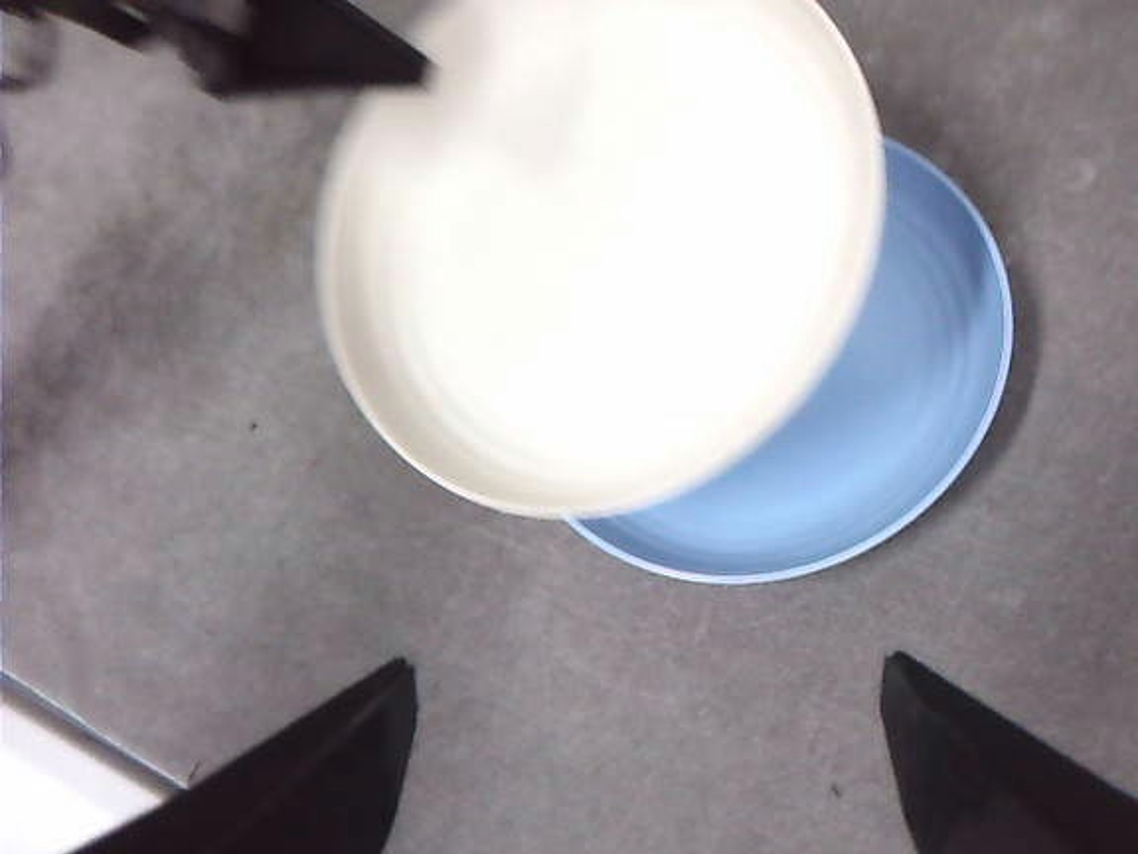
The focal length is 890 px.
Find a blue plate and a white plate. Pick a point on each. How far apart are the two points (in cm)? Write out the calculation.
Blue plate: at (890, 429), depth: about 34.3 cm
White plate: at (599, 248), depth: about 30.5 cm
Difference across the image: about 12.5 cm
Depth difference = 34.3 - 30.5 = 3.8 cm
Distance = sqrt(difference across the image^2 + depth difference^2) = sqrt(12.5^2 + 3.8^2) = 13.1 cm
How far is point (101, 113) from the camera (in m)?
0.55
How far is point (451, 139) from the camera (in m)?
0.32
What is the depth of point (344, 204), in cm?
32.1
